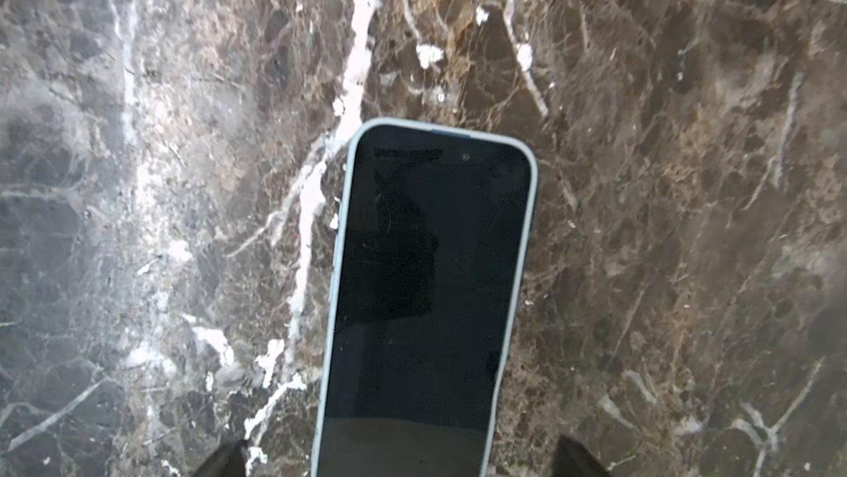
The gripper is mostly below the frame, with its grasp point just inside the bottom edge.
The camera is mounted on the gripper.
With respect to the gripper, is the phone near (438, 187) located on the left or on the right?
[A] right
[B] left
A
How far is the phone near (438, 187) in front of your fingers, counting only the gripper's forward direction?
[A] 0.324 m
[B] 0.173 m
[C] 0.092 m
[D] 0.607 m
C
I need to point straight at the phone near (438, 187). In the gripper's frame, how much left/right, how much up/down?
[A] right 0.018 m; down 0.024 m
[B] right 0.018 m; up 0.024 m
B
